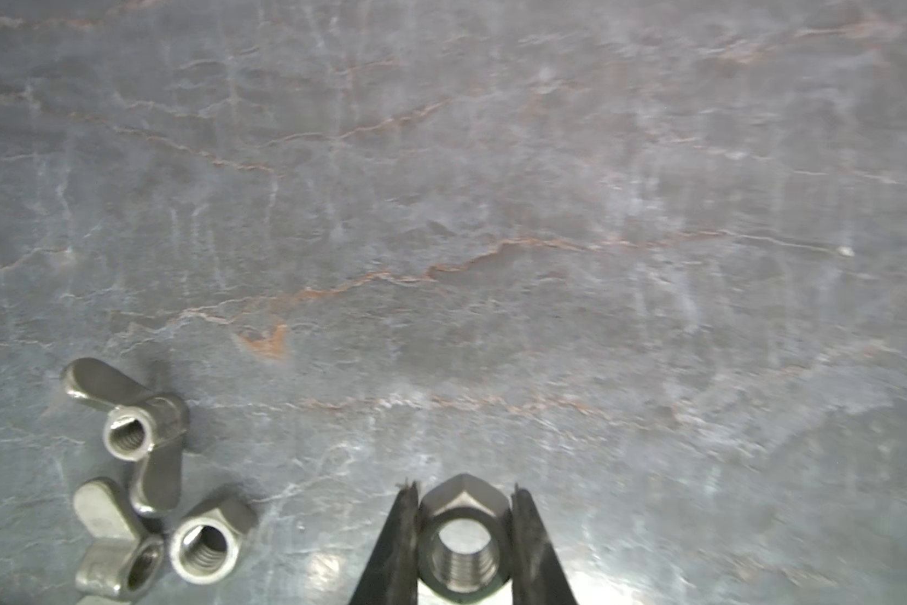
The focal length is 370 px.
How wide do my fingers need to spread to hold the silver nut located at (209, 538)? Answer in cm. That'd be about 2.4 centimeters.
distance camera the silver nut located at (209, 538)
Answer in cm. About 14.0 centimeters from the camera.
